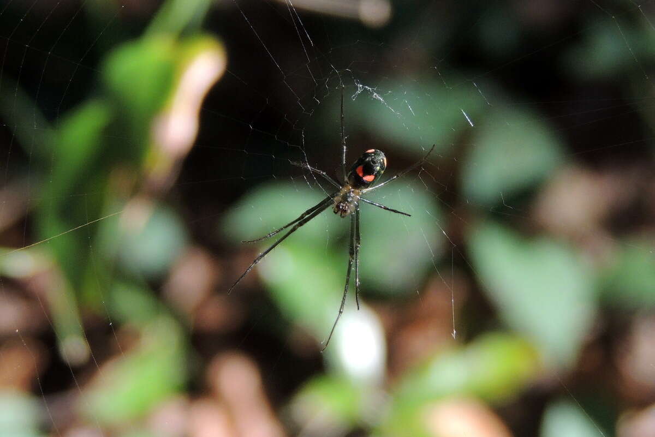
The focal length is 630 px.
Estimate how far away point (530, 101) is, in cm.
17.2
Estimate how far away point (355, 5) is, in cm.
16.6
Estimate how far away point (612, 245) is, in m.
0.178
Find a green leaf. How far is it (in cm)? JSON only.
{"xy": [536, 289], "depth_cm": 16.1}
